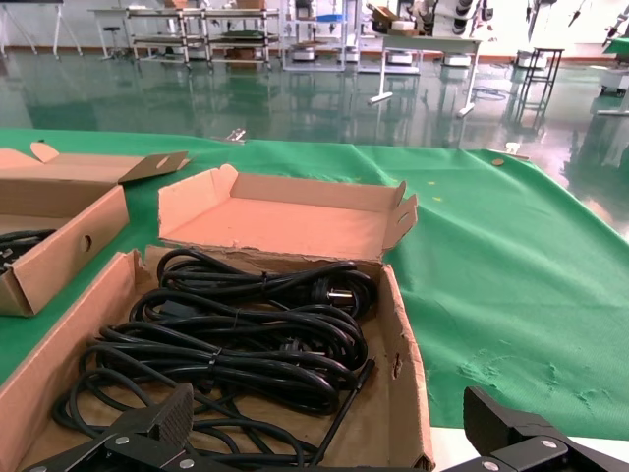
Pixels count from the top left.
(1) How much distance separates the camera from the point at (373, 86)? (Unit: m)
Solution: 3.75 m
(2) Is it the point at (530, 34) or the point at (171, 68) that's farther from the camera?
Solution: The point at (171, 68)
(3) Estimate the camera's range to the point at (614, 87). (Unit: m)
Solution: 3.42 m
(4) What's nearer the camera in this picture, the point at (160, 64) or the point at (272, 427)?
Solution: The point at (272, 427)
